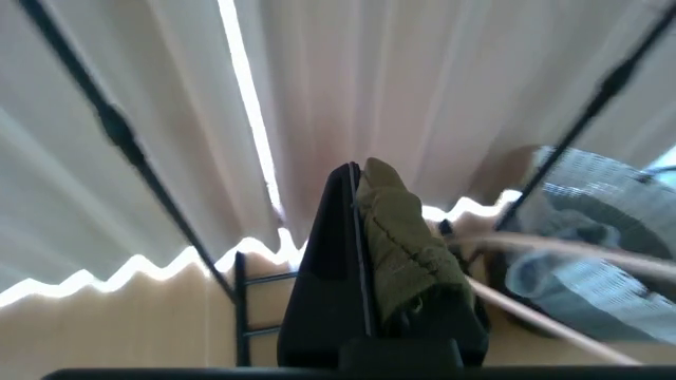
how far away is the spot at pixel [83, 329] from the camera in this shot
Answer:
106.7 cm
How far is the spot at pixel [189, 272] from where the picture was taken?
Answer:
116.7 cm
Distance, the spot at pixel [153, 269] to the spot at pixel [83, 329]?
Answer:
25.6 cm
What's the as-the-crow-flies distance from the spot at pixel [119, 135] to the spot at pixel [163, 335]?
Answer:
86.2 cm
